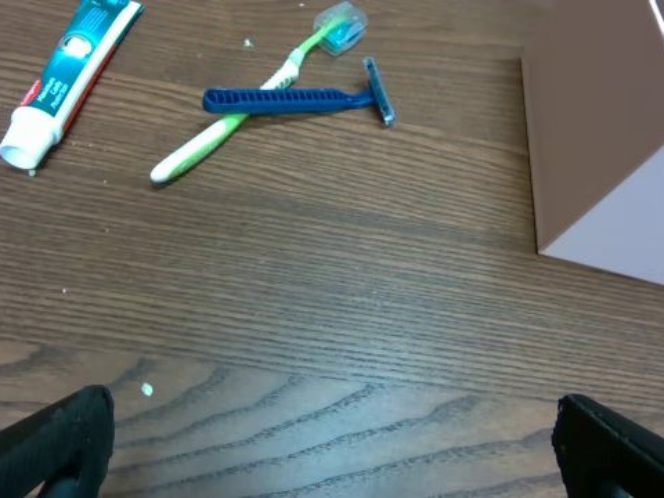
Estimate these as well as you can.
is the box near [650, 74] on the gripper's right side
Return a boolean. True
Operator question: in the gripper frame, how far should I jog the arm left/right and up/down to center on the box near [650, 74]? 14.0 cm right, 5.6 cm up
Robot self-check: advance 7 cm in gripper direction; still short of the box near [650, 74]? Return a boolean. True
